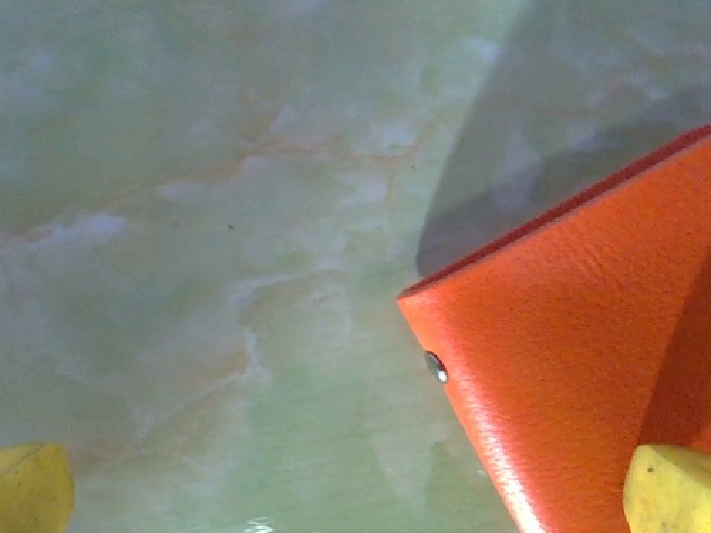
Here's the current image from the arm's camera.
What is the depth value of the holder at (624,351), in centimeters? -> 9.3 cm.
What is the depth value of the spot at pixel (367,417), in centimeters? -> 10.8 cm.
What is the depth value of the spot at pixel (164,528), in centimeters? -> 10.7 cm.
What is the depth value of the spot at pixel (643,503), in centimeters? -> 9.1 cm.
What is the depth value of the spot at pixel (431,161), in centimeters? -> 10.6 cm.
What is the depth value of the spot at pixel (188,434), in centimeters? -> 10.6 cm.
